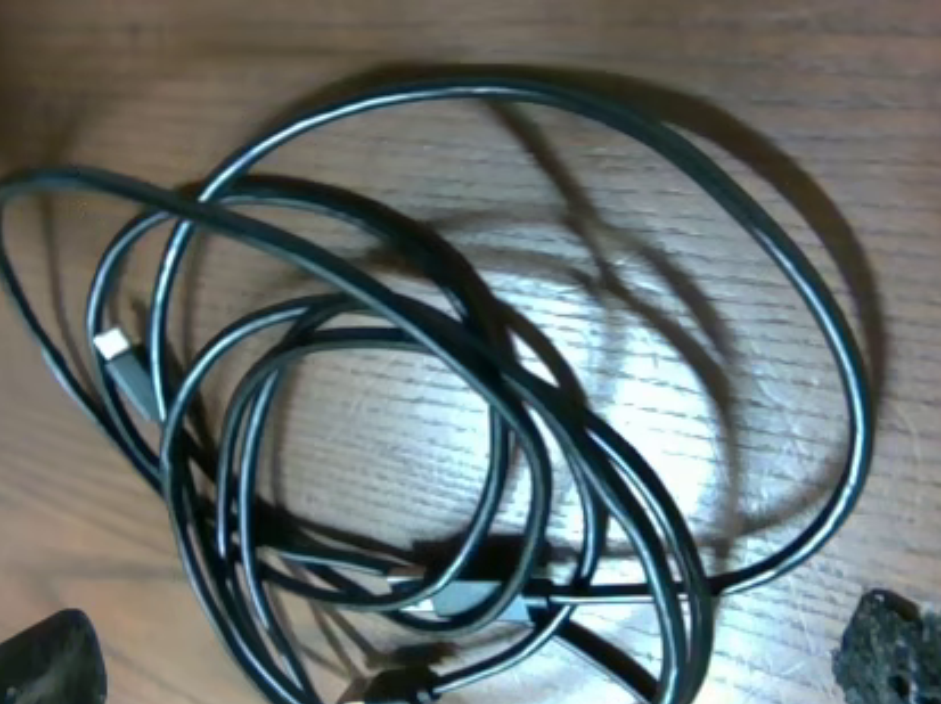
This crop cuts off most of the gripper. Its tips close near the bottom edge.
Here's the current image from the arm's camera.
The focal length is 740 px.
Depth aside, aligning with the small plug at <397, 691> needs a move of 1 inch to the left and 4 inches down.
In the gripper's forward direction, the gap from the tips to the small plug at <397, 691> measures 3 inches.
